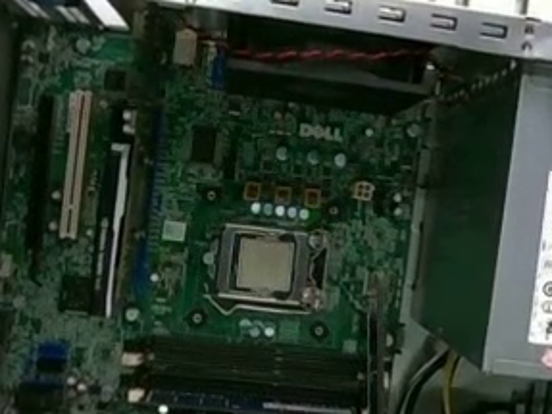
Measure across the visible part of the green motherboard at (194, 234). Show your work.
True size: about 24.5 cm
Edges: (1, 212), (406, 260)
Apparent size = sqrt((406 - 1)^2 + (260 - 212)^2) = 408 px
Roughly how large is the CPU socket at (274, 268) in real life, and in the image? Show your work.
True size: about 5.9 cm
Edges: (217, 262), (314, 273)
Apparent size = sqrt((314 - 217)^2 + (273 - 262)^2) = 98 px
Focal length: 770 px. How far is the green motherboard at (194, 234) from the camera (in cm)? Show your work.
Distance from the camera = focal length * true size / apparent size = 770 * 24.5 / 408 = 46.2 cm
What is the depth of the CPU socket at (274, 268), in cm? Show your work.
Distance from the camera = focal length * true size / apparent size = 770 * 5.9 / 98 = 46.4 cm
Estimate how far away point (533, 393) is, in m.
0.504
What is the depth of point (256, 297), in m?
0.464
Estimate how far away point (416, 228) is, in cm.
48.4
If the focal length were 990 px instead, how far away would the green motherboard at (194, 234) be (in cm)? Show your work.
Distance from the camera = focal length * true size / apparent size = 990 * 24.5 / 408 = 59.4 cm
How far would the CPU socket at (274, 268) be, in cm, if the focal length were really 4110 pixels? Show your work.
Distance from the camera = focal length * true size / apparent size = 4110 * 5.9 / 98 = 247.4 cm
